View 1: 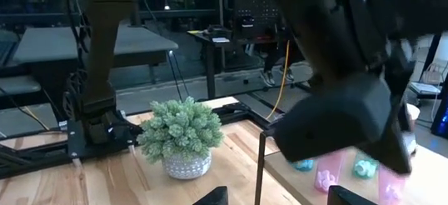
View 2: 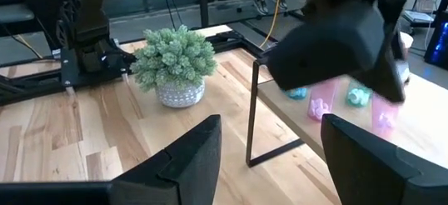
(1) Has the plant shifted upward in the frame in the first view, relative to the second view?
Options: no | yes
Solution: no
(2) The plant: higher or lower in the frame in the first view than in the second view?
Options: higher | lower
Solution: lower
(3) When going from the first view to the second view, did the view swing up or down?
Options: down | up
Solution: down
